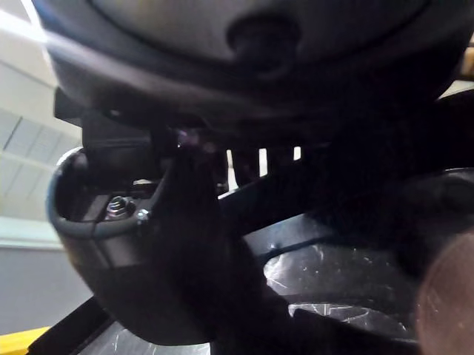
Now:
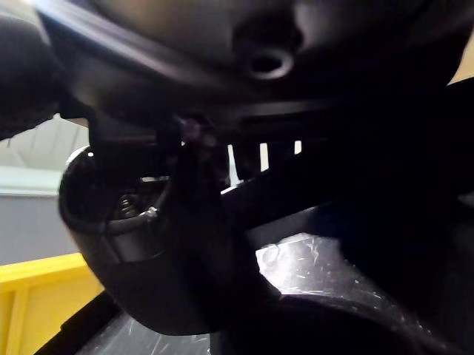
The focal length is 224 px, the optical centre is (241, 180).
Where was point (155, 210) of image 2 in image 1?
moved
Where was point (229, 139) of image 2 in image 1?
on the gripper
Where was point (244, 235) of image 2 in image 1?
on the gripper
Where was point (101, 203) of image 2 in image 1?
on the gripper
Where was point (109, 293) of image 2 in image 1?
on the gripper
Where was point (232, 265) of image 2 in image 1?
on the gripper
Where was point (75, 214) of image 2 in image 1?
on the gripper
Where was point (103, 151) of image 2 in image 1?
on the gripper
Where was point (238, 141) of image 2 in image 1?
on the gripper
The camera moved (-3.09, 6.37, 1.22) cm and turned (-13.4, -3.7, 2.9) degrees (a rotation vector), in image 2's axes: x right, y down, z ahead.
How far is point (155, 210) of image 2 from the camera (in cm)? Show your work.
Match in image 1: it moved, so can't triangulate
Depth by eye: about 4.8 cm
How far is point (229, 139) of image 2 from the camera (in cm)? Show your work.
Match in image 1: it moves with the camera, so can't triangulate
Depth by eye: about 6.2 cm
